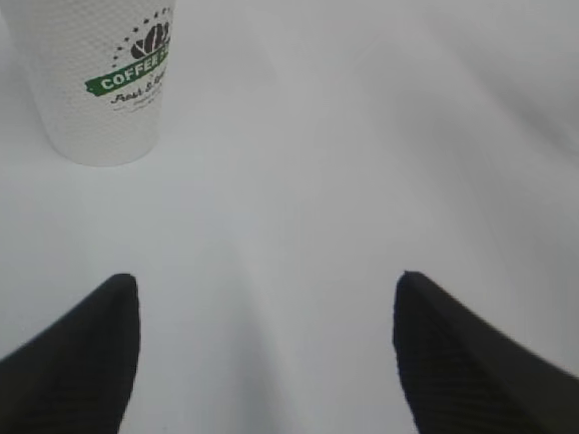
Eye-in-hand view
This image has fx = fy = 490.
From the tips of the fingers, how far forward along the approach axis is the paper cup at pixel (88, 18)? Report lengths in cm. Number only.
8.9
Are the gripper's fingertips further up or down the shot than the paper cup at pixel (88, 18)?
Down
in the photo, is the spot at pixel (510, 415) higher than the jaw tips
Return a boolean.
False
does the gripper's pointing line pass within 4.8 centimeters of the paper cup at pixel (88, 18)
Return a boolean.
False
